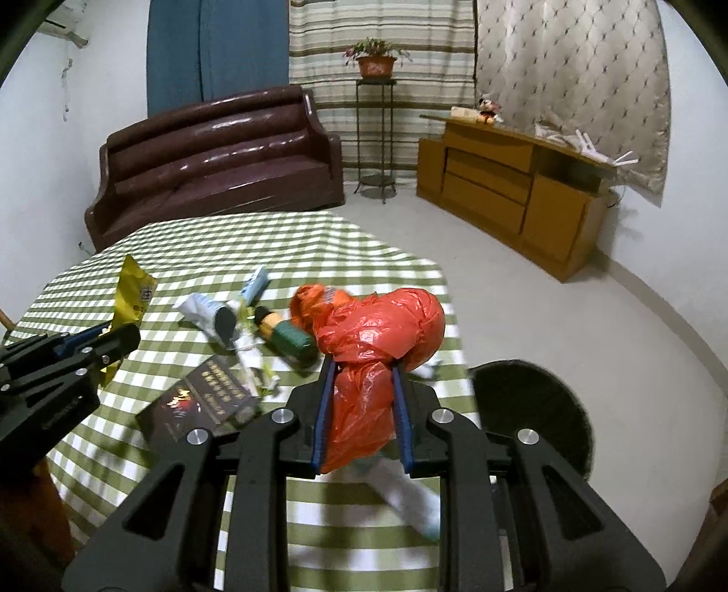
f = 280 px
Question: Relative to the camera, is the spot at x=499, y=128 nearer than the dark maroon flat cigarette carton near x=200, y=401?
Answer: Nope.

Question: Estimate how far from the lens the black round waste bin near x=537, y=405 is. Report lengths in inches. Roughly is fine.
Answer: Its depth is about 12 inches.

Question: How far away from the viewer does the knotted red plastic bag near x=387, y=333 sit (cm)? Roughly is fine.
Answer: Maybe 11 centimetres.

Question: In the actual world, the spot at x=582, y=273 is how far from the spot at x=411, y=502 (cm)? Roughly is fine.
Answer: They're about 171 centimetres apart.

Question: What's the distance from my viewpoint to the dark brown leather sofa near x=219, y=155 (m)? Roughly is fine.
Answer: Roughly 1.66 metres from the viewpoint.

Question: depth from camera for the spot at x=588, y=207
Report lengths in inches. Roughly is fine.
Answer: Around 37 inches.

